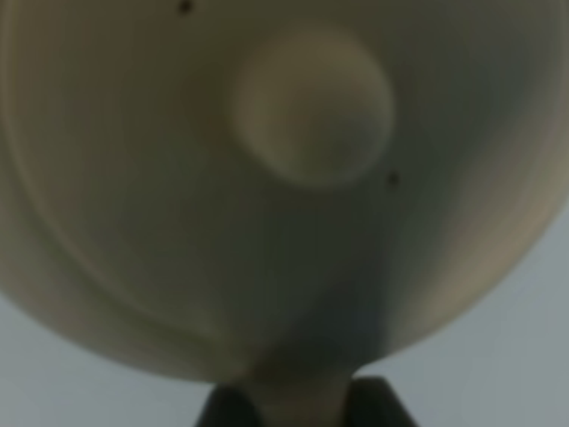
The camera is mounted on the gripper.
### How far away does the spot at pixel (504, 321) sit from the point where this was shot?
454 millimeters

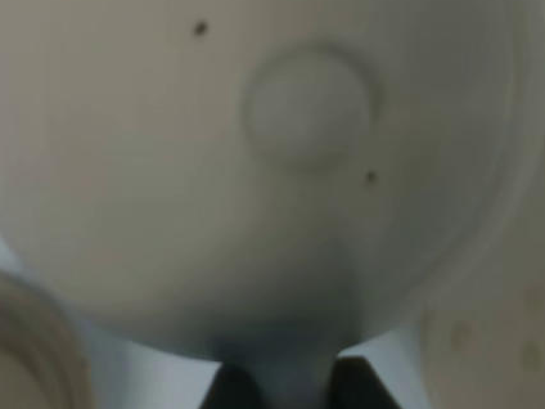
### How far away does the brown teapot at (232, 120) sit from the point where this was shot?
116 millimeters

